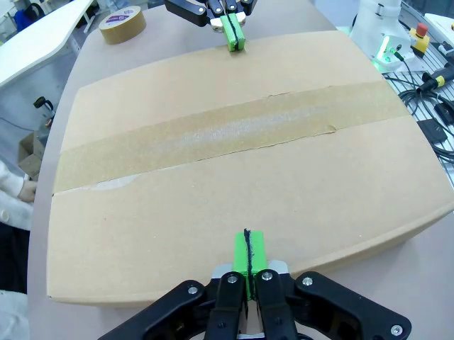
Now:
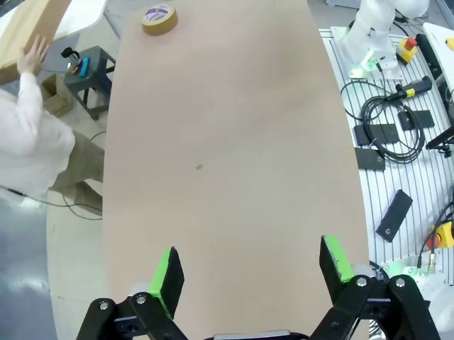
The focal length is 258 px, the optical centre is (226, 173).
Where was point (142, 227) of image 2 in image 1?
[80, 307]
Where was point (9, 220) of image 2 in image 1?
out of view
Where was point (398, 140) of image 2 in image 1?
[445, 137]
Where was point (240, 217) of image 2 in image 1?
hidden
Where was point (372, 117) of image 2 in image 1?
[411, 114]
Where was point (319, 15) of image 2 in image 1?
hidden
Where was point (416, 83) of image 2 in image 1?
[441, 71]
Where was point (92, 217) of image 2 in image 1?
hidden
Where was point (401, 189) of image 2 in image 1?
out of view
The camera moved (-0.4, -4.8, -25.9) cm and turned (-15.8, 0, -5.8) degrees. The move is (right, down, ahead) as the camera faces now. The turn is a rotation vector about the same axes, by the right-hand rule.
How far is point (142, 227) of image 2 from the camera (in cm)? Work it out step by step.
Same point in image 1: (80, 307)
Lens distortion: too large to triangulate
Depth by eye: about 53.9 cm
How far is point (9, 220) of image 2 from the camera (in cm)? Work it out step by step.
Same point in image 1: out of view, so can't triangulate
Depth by eye: about 152.0 cm
